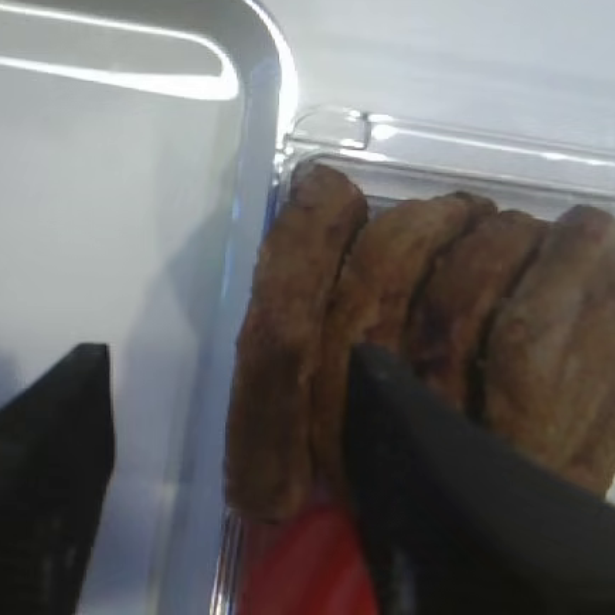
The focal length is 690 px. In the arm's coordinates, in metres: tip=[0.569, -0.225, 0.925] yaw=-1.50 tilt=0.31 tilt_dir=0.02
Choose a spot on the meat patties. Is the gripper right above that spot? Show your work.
Meat patties: pixel (435, 339)
Where the gripper would land: (229, 375)
Gap right in the picture ≈ 0.049 m
Gap up in the picture ≈ 0.003 m
Picture right, in the arm's axes = (cos(yaw), sin(yaw)) = (cos(-1.50), sin(-1.50)) = (0.071, -0.997)
Picture up, in the arm's axes = (-sin(yaw), cos(yaw)) = (0.997, 0.071)
Move = gap right * picture right + gap up * picture up = 0.049 * (0.071, -0.997) + 0.003 * (0.997, 0.071) = (0.006, -0.049) m
Target = tip + move = (0.569, -0.225) + (0.006, -0.049) = (0.575, -0.274) m
Distance to move = sqrt(0.006^2 + (-0.049)^2) = 0.049 m
Lined up (within 0.02 m)? 0.049 >= 0.02, so no
